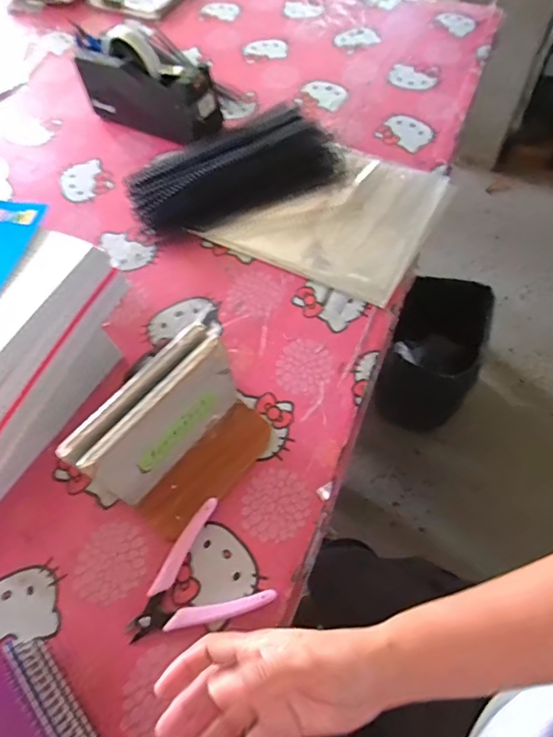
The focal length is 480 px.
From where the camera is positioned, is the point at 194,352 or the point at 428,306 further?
the point at 428,306

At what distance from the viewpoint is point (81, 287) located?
461mm

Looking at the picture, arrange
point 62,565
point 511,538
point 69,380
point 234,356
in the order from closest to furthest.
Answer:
point 62,565, point 69,380, point 234,356, point 511,538

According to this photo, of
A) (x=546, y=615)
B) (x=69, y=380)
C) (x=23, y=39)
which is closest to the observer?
(x=546, y=615)

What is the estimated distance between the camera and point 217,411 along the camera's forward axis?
0.48m

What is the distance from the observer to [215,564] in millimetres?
428

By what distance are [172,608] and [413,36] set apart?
0.95m

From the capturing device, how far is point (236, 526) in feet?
1.45

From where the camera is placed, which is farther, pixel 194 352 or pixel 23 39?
pixel 23 39

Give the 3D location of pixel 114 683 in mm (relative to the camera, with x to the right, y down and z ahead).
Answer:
(-130, 252, 384)

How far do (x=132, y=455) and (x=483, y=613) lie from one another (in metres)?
0.28

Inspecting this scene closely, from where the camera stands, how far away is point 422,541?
1.23 m

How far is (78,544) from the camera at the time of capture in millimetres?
438

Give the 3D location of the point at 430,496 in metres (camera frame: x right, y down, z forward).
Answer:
(0.405, 0.337, 1.262)

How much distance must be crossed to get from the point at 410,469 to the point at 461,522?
0.600 feet

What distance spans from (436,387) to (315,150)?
26.97 inches

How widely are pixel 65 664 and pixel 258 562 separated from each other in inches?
6.89

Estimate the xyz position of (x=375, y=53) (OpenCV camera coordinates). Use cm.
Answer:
(17.1, -54.6, 83.2)

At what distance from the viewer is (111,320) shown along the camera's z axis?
0.56 metres

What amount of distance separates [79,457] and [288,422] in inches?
8.15

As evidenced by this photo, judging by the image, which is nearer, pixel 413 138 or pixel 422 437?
pixel 413 138

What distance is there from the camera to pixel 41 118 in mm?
770

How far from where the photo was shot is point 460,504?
4.182 feet
